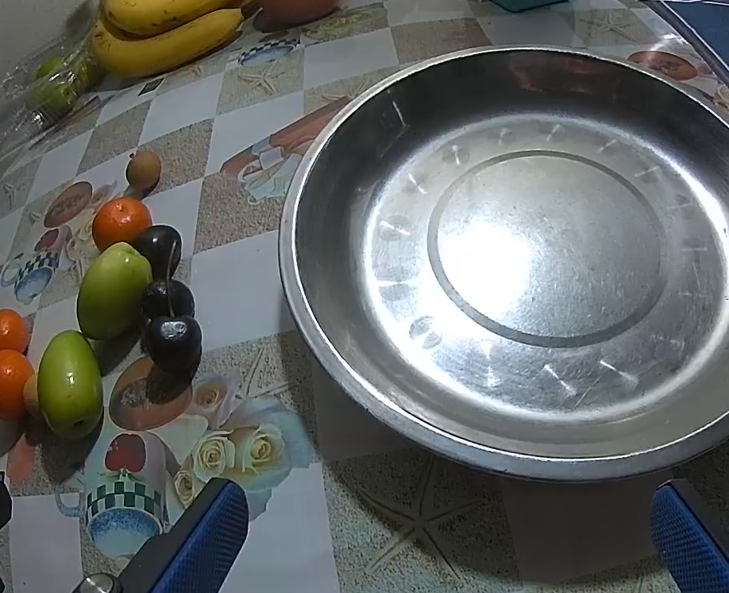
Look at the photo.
[request] Estimate, in the real 3D scene, the distance from the spot at (245,257) to the spot at (241,29). Reply in plain English.
[reply] I'd say 289 millimeters.
[request] Does the spot at (513,253) appear closer to the camera than the spot at (245,257) in this picture? Return a boolean.
[reply] true
[request] the spot at (612,160) further from lens than the spot at (241,29)
Return a boolean.
[reply] false
[request] Is the spot at (256,406) at less than 100 millimeters from the camera? Return a boolean.
[reply] false
[request] closer to camera: the spot at (527,239) or the spot at (433,85)? Reply in plain English.
[reply] That's the spot at (527,239).
[request] distance from the spot at (612,160) to the spot at (527,239)? Reply in plain English.
[reply] Estimated: 74 millimeters.
[request] Tell me how far it is between the spot at (513,253) and the spot at (256,406). Reply in plain English.
[reply] It comes to 133 millimeters.
